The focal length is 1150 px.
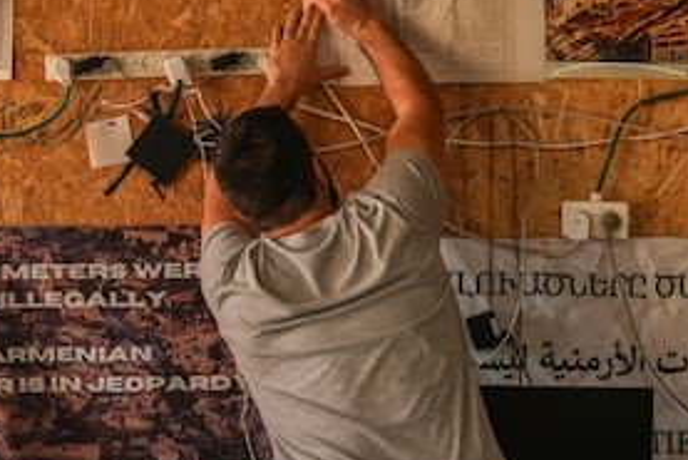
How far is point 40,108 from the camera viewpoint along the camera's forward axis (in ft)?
8.59

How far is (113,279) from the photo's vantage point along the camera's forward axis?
8.64 feet

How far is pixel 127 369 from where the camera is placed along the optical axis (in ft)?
8.68

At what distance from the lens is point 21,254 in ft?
8.63

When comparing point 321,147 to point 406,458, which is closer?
point 406,458

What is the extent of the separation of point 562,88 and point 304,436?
1.03m

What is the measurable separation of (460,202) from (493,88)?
0.27m

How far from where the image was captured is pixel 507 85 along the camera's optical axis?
8.52 feet

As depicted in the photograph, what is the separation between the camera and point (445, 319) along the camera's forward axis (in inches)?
82.8

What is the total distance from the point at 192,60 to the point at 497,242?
805 millimetres

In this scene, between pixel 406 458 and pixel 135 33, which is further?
pixel 135 33

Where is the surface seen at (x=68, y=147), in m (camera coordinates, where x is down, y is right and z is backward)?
(-0.19, -0.63, -2.63)

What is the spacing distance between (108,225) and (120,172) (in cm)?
12

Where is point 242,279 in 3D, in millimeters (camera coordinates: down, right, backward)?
(87, -182, -2073)

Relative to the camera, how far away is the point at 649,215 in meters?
2.63

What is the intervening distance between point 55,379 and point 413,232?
1.02 m

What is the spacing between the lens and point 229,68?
258 centimetres

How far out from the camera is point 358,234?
2.06 m

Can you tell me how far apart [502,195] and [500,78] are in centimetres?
27

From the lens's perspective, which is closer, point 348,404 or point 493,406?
point 348,404

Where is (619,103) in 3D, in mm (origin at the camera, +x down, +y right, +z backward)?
(-288, 627, -2603)
